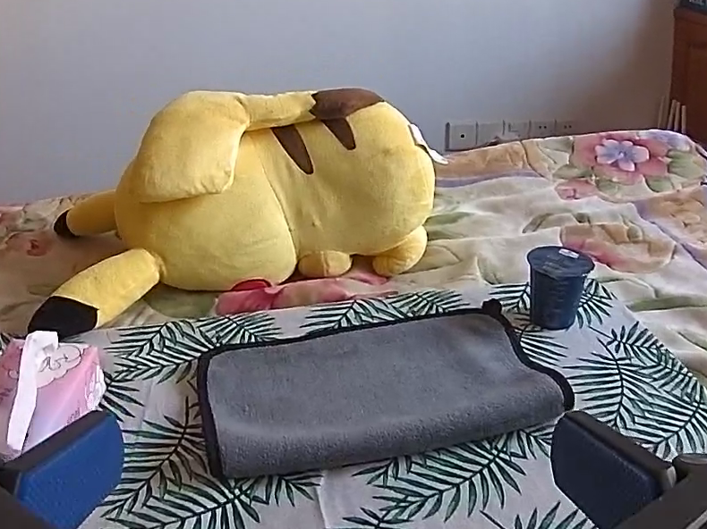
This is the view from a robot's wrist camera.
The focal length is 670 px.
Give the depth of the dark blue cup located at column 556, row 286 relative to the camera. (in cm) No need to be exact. 61 cm or so.
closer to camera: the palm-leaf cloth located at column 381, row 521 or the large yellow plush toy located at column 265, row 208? The palm-leaf cloth is closer.
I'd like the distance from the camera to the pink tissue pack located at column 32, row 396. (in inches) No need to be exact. Approximately 17 in.
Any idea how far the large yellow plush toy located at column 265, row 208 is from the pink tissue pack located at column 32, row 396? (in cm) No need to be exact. Roughly 36 cm in a straight line.
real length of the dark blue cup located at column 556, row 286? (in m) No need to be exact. Estimated 0.08 m.
